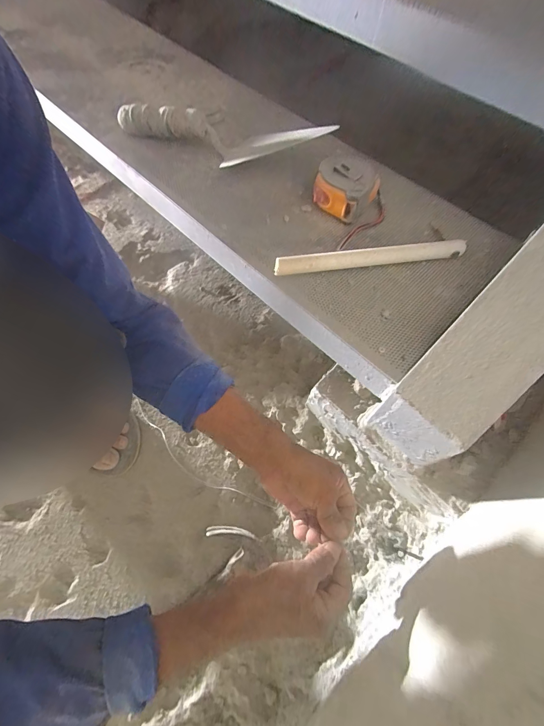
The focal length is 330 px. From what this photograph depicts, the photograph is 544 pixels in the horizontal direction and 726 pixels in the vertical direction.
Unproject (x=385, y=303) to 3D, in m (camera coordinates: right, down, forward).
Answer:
(0.134, -0.070, 0.386)

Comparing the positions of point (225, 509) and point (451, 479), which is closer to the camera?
point (451, 479)

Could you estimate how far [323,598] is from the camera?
321mm

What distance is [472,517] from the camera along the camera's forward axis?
1.271 ft

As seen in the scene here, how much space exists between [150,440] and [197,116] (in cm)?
49.0

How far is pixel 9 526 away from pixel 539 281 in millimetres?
720

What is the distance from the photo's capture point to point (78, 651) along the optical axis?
0.793 feet

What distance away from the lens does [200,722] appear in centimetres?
38.1

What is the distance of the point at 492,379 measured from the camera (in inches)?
12.33

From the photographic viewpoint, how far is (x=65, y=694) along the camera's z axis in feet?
0.726

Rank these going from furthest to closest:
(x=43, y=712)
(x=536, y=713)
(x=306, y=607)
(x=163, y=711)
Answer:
(x=163, y=711) > (x=306, y=607) > (x=43, y=712) > (x=536, y=713)

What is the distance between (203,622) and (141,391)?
0.223 meters

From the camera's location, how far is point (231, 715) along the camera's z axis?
38.2 cm

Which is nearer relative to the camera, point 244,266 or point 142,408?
point 244,266

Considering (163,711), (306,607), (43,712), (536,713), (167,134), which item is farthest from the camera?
(167,134)

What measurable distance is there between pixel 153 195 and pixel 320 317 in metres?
0.327

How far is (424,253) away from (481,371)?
0.561ft

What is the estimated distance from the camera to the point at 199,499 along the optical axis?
19.63 inches

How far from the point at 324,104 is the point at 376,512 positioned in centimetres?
74.9

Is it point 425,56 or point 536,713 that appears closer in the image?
point 536,713

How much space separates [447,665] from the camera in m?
0.247

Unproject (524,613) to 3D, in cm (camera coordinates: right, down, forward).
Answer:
(17.1, 17.0, 22.3)

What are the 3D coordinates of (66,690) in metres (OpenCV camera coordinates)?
(-0.139, 0.222, 0.223)
